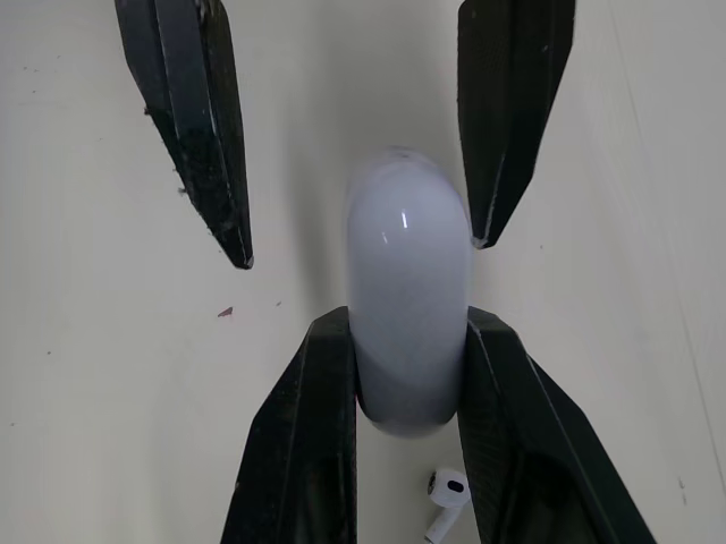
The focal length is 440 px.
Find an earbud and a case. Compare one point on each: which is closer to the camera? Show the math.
Earbud: pixel (446, 499), depth ≈ 15.6 cm
Case: pixel (408, 283), depth ≈ 6.8 cm
Comparison: 6.8 < 15.6
Closer to the camera: case
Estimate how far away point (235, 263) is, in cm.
8.2
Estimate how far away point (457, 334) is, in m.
0.074
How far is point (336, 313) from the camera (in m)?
0.085
